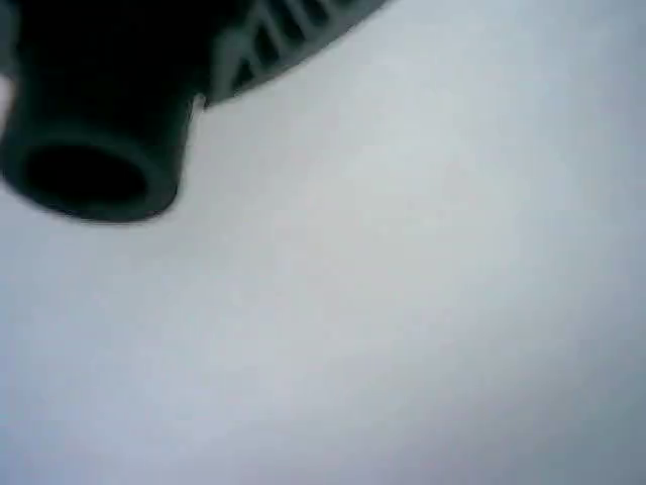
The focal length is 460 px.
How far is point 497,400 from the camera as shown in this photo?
0.229 metres

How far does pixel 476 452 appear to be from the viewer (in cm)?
21.3

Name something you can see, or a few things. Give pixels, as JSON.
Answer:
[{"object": "dark sleeve", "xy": [96, 161]}]

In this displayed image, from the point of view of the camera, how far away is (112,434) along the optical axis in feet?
0.679

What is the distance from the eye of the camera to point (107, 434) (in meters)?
0.207

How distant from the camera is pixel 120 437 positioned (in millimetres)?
207

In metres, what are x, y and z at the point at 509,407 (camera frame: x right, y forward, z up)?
(0.095, 0.227, -0.085)

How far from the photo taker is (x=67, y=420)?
0.208m

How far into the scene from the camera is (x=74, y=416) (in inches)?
8.23

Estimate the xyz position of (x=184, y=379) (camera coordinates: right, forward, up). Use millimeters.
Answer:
(-65, 224, -70)

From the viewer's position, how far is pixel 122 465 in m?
0.200
